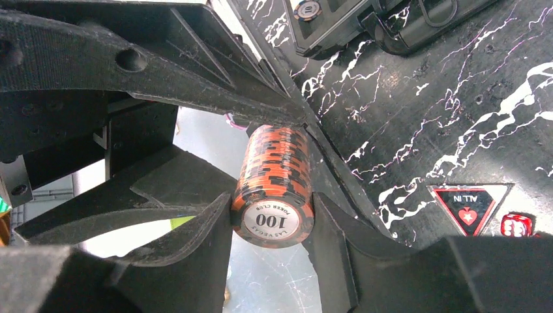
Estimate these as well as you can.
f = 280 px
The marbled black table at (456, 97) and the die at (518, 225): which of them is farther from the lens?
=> the marbled black table
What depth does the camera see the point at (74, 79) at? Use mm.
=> 92 millimetres
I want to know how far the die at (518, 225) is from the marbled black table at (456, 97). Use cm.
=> 12.7 centimetres
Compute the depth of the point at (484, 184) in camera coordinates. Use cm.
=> 26.1 centimetres
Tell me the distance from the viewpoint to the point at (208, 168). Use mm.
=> 188 millimetres
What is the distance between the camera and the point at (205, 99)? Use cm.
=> 11.6 centimetres
